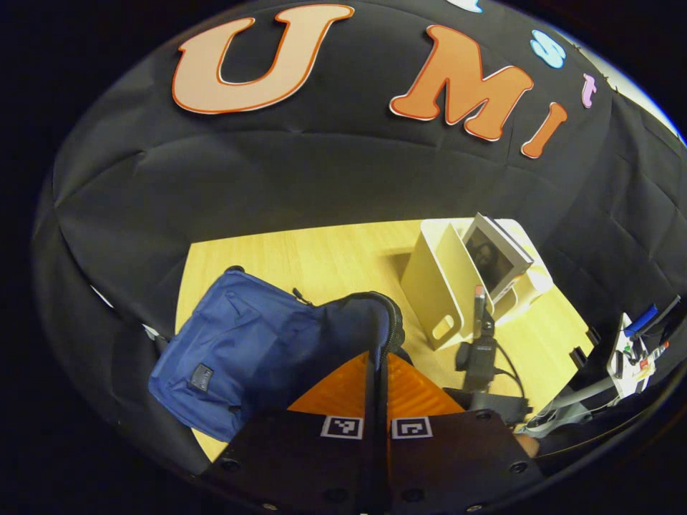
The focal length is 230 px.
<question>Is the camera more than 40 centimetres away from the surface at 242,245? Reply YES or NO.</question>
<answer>YES.</answer>
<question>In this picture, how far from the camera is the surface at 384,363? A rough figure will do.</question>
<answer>About 12 centimetres.</answer>
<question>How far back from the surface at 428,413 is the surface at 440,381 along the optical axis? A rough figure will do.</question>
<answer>About 31 centimetres.</answer>
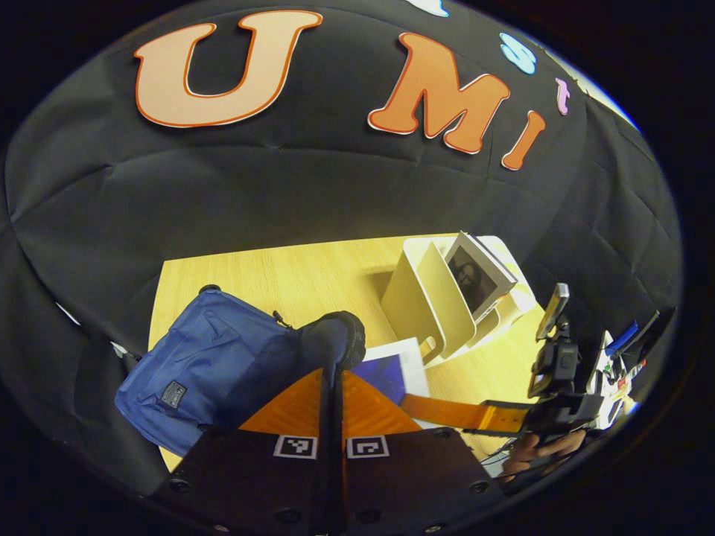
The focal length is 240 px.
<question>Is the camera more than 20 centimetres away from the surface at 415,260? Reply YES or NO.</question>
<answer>YES.</answer>
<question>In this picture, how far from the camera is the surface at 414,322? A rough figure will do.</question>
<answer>About 46 centimetres.</answer>
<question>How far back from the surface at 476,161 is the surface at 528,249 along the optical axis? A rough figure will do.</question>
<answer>About 71 centimetres.</answer>
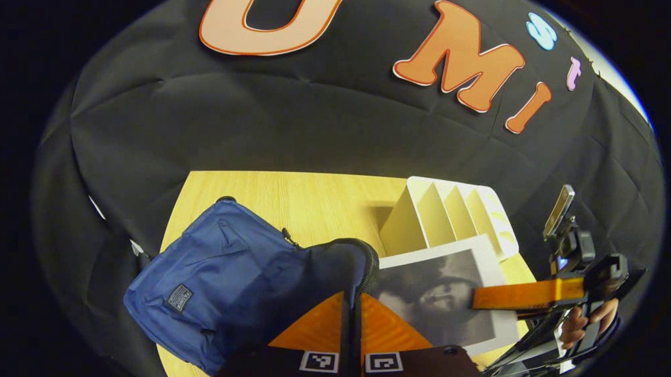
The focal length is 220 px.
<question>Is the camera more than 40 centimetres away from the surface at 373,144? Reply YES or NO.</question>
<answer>YES.</answer>
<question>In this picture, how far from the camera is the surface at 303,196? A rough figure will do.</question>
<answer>About 59 centimetres.</answer>
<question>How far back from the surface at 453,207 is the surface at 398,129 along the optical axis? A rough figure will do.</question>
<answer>About 9 centimetres.</answer>
